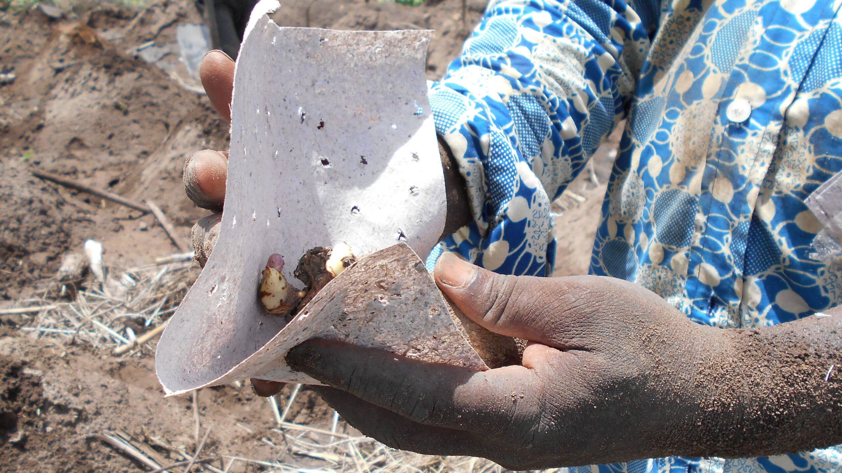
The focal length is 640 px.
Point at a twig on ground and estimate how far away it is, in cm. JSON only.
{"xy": [90, 190], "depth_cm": 61.6}
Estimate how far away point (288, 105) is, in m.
0.24
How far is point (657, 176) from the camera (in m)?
0.28
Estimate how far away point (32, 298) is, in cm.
51.2
